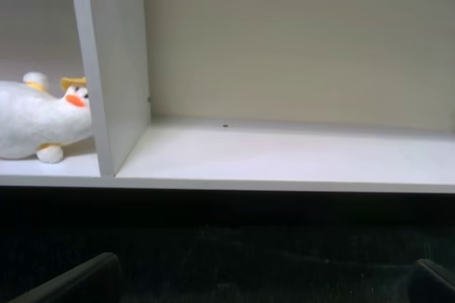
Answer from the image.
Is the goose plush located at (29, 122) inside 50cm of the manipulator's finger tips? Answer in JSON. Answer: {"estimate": true}
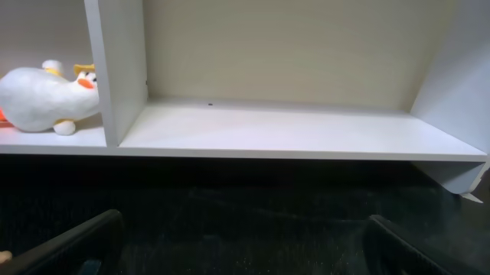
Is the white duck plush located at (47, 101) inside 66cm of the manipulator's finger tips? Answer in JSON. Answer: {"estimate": true}
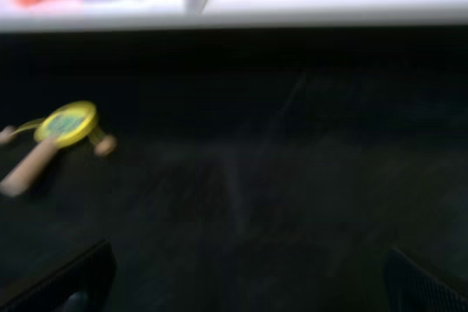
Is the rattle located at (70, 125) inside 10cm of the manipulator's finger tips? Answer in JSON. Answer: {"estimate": false}
